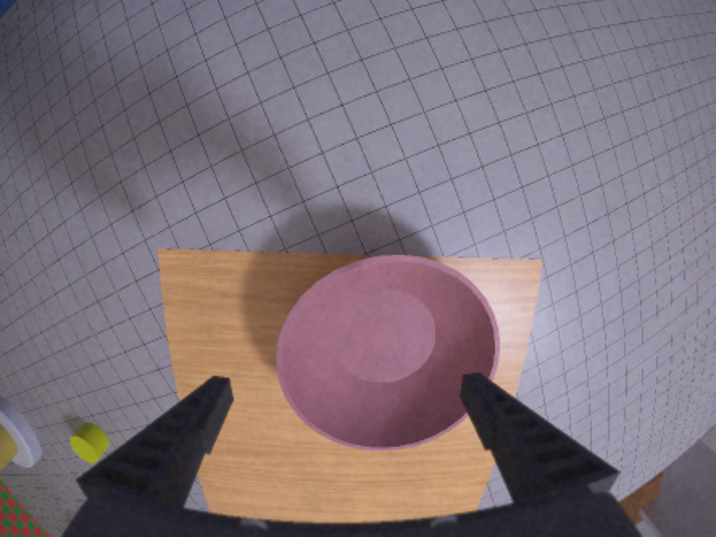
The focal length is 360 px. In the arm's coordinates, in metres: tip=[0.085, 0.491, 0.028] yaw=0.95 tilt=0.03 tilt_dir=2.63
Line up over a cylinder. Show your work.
Cylinder: pixel (89, 442)
Going straight down, the gripper lands at: (345, 299)
Error right in the picture ≈ -0.222 m
Error up in the picture ≈ -0.134 m
Picture right, in the arm's axes = (cos(yaw), sin(yaw)) = (cos(0.95), sin(0.95)) = (0.582, 0.813)
Picture up, in the arm's axes = (-sin(yaw), cos(yaw)) = (-0.813, 0.582)
Move = error right × picture right + error up × picture up = -0.222 × (0.582, 0.813) + (-0.134) × (-0.813, 0.582) = (-0.020, -0.258) m
New position = tip + move = (0.085, 0.491) + (-0.020, -0.258) = (0.065, 0.233) m
Length of the move = √((-0.020)² + (-0.258)²) = 0.259 m
Lined up to begin with (within 0.02 m)? 0.259 ≥ 0.02, so no
